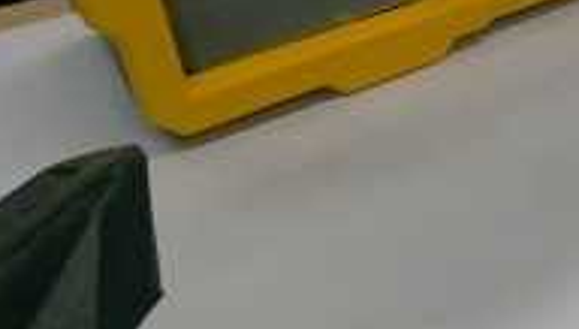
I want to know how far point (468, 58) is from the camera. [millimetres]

Around 290 millimetres.

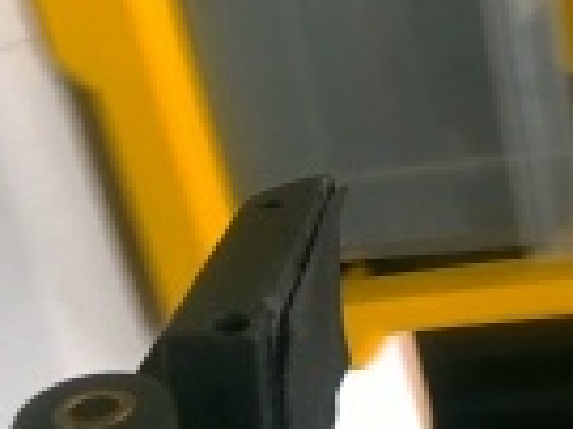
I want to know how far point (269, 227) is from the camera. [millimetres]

Around 98 millimetres.

